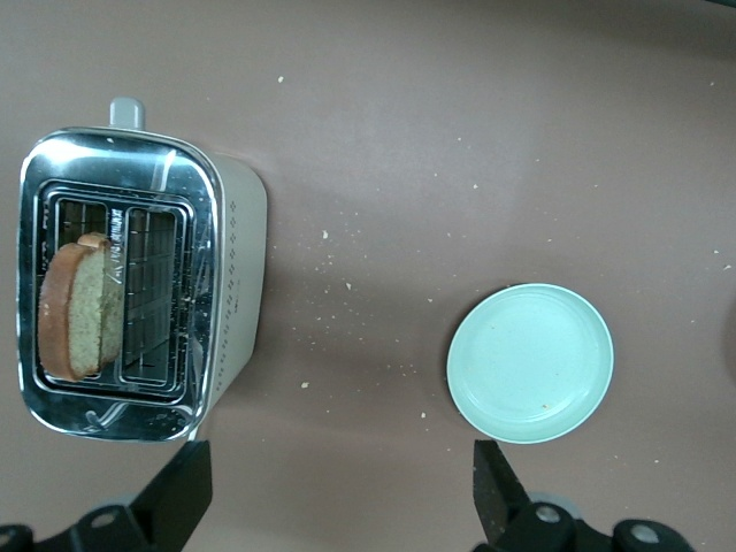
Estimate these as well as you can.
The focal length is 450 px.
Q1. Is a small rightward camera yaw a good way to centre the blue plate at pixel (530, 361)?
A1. yes

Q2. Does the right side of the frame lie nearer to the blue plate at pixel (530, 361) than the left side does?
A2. yes

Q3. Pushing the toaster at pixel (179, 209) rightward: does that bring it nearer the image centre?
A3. yes

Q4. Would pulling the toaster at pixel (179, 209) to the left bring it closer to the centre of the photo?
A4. no

